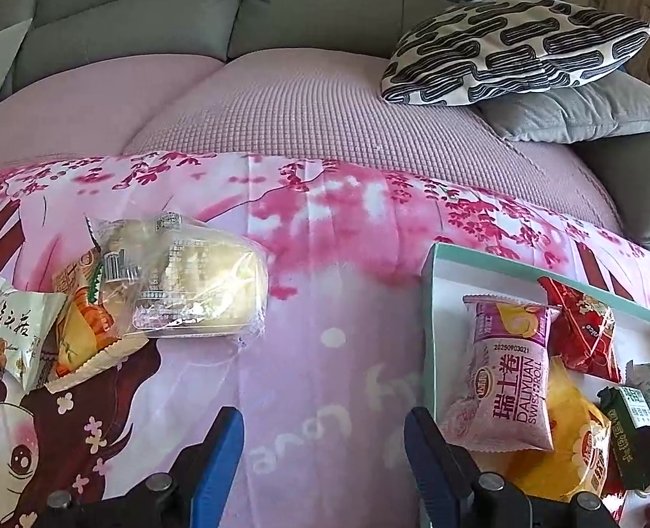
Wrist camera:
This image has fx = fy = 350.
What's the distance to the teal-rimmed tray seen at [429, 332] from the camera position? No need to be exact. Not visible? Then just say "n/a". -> 18 cm
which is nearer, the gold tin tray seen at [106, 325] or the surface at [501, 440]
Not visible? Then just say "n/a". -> n/a
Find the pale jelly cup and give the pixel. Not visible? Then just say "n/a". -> n/a
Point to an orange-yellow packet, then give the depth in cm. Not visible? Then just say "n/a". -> [86, 332], 15 cm
